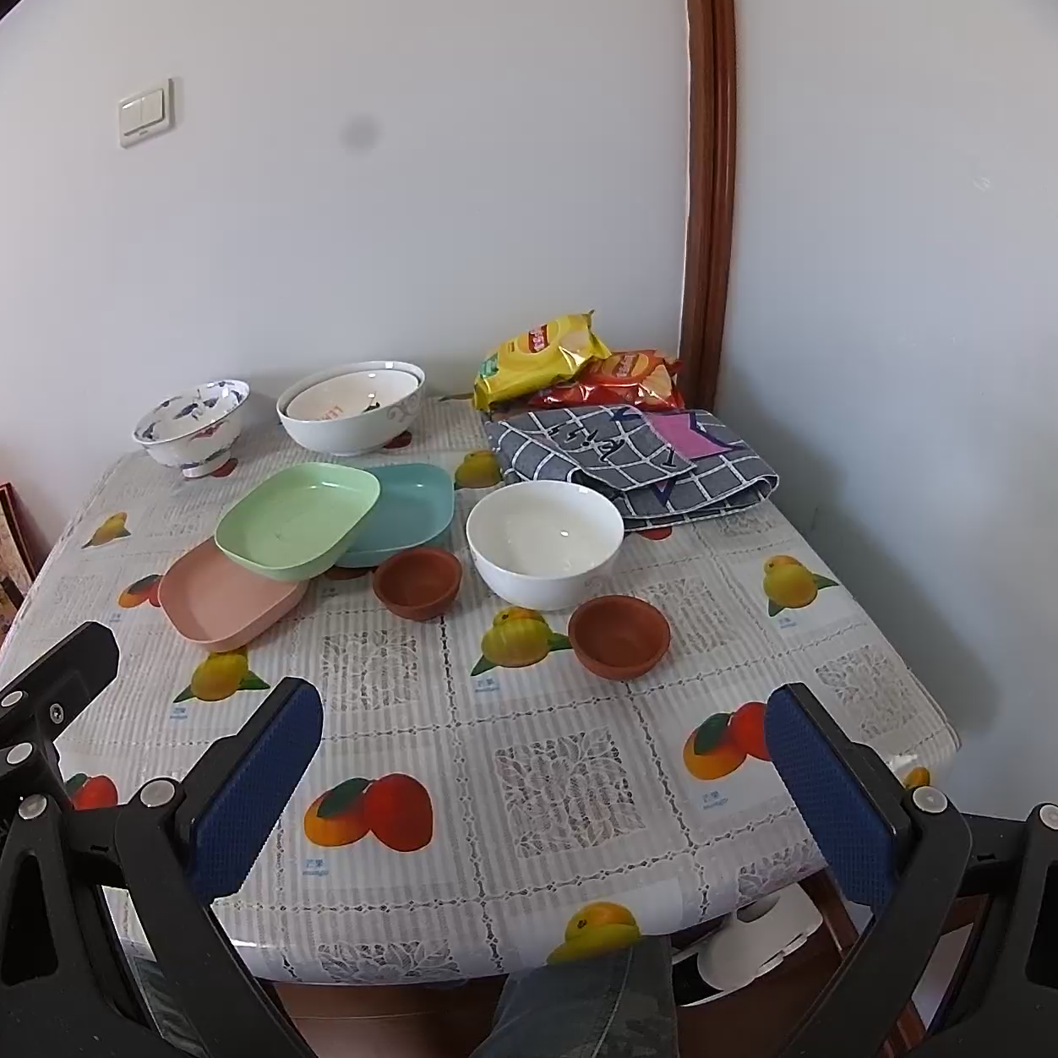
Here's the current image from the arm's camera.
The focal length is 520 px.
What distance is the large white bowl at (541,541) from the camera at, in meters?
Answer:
It's 0.44 m away.
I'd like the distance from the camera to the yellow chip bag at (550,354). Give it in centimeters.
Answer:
Somewhere near 62 cm.
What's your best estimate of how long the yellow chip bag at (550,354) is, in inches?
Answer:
Looks like 7 in.
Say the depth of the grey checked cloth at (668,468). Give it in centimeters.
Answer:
Maybe 52 cm.
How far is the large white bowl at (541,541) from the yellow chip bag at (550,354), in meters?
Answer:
About 0.29 m apart.
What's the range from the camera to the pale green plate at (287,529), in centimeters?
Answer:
Maybe 44 cm.
